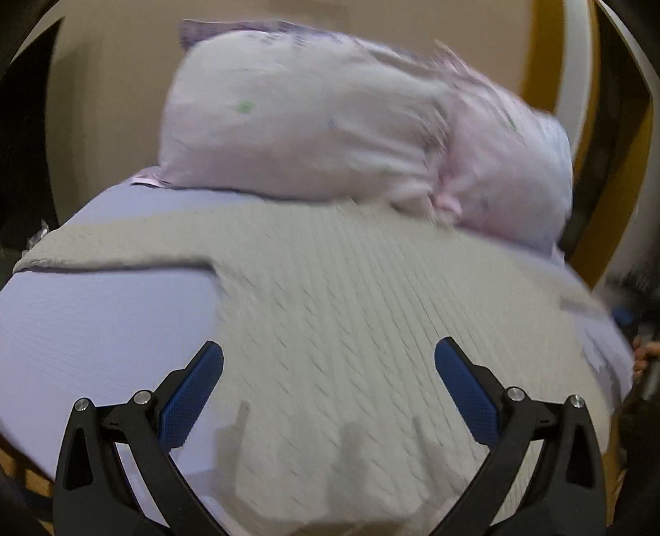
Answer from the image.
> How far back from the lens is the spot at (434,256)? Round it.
13 in
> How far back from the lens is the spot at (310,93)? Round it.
12 in
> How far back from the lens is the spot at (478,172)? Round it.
17 in
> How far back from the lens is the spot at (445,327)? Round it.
9 in
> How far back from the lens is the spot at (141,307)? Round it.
7 in
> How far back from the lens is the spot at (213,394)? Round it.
5 in
